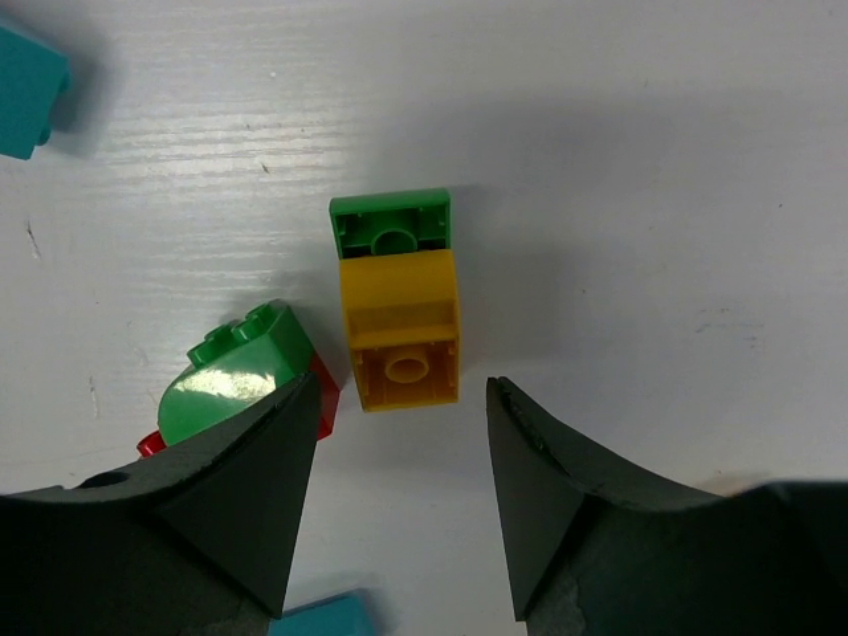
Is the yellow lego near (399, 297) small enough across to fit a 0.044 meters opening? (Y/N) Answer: Y
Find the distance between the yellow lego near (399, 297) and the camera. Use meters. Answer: Close to 0.140 meters.
